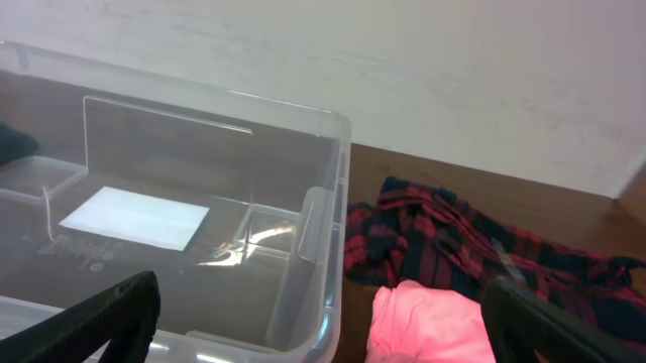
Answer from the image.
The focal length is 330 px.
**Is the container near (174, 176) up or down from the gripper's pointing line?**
down

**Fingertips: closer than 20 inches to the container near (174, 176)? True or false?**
True.

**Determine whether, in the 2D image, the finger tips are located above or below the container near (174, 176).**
Below.

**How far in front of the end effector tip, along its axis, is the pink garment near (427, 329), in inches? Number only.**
4

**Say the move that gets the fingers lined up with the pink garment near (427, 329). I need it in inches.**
3 right, then 5 down

